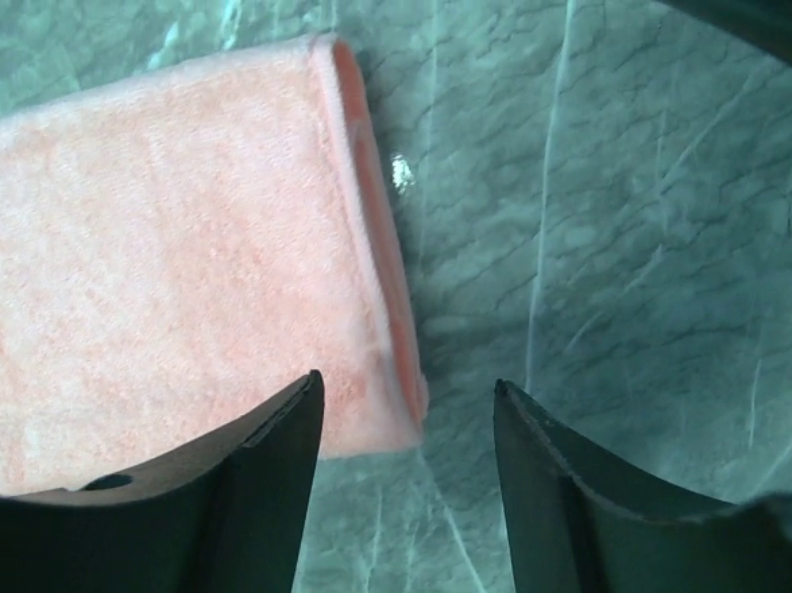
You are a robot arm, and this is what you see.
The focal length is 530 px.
Is the fingertip distance to the towel seen at 201,252 shorter than 40 millimeters? Yes or no? no
